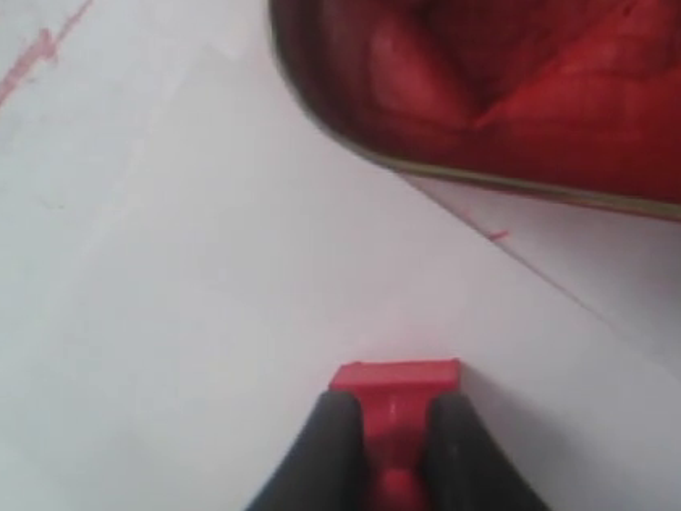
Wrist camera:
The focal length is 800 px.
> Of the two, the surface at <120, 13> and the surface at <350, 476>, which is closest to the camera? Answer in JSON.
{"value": "surface at <350, 476>"}
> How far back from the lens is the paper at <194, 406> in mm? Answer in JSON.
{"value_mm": 133}
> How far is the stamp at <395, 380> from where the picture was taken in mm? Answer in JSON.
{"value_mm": 118}
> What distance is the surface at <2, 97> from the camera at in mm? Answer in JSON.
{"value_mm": 131}
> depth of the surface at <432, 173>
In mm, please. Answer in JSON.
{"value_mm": 114}
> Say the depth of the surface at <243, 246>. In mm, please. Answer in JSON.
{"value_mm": 128}
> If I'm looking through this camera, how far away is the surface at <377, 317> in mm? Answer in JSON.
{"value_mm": 127}
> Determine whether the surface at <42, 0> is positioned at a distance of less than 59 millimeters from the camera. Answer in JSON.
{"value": false}
